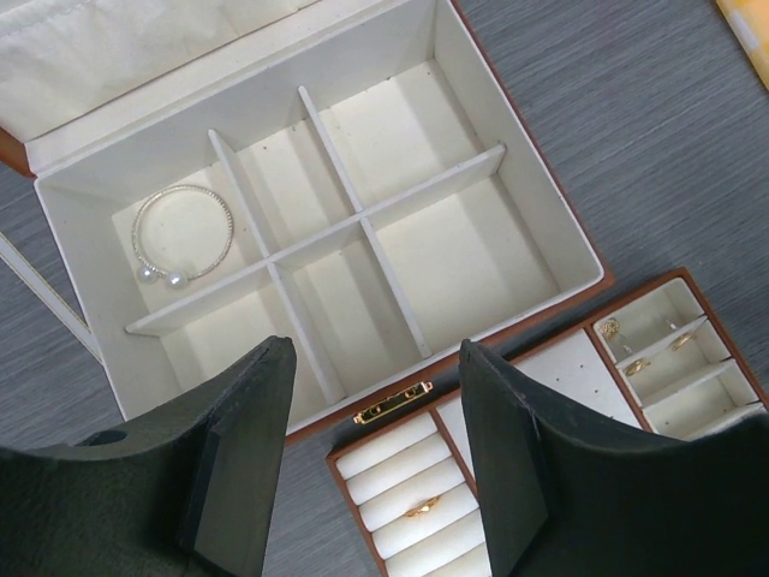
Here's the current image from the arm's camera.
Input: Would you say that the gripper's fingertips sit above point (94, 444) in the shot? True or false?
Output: True.
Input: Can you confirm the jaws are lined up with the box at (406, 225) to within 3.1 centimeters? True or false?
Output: False.
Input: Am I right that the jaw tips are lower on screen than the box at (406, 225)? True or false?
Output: True.
